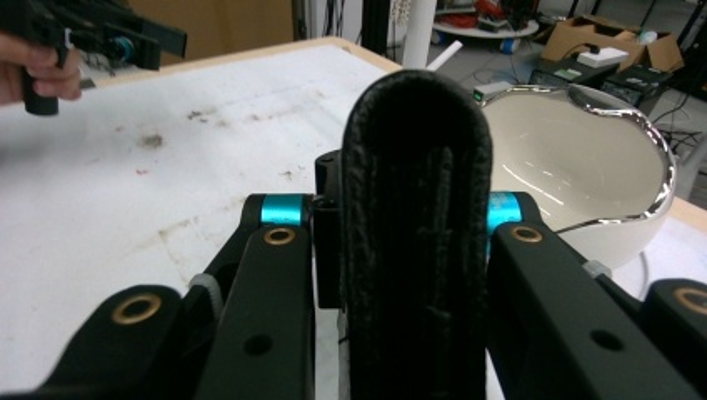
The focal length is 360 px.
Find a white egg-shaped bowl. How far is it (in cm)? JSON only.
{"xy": [582, 154], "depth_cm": 25.0}
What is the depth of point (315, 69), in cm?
54.5
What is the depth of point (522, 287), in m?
0.063
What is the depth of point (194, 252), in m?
0.267
